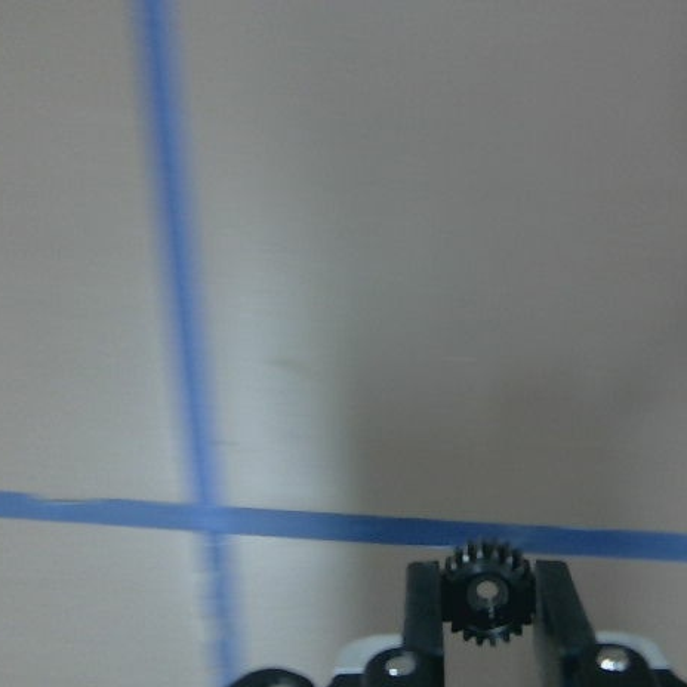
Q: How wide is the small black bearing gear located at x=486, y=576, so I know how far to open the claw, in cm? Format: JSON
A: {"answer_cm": 1.8}
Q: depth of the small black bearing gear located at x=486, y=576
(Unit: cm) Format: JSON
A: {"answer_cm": 14.4}
